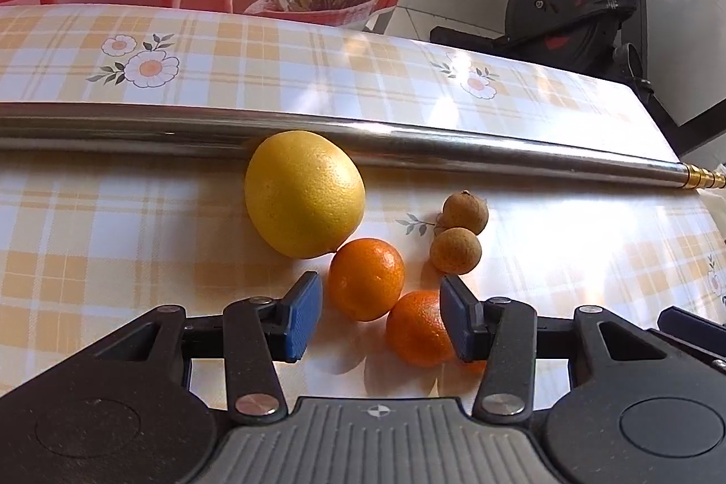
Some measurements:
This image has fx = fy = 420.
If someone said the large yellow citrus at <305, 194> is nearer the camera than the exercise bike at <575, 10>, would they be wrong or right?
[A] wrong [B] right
[B]
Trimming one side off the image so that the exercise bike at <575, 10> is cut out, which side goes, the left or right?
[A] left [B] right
[B]
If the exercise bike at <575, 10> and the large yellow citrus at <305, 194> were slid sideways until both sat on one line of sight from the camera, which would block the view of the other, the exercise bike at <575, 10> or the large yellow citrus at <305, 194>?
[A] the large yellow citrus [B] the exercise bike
[A]
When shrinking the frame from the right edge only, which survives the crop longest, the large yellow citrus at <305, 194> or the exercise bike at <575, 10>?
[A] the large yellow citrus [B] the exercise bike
[A]
